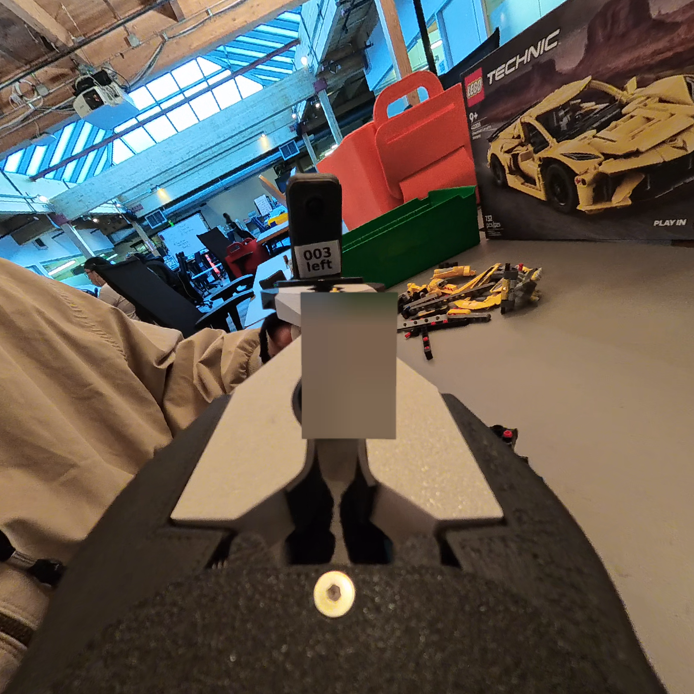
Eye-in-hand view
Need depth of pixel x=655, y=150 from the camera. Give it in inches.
14.4 in

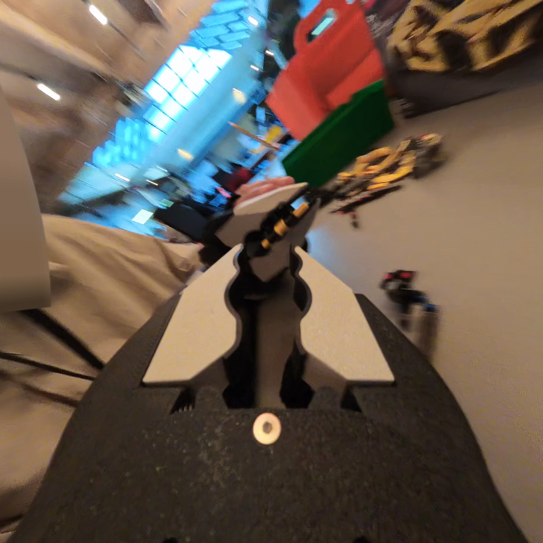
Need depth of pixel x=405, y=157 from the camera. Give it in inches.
14.7 in

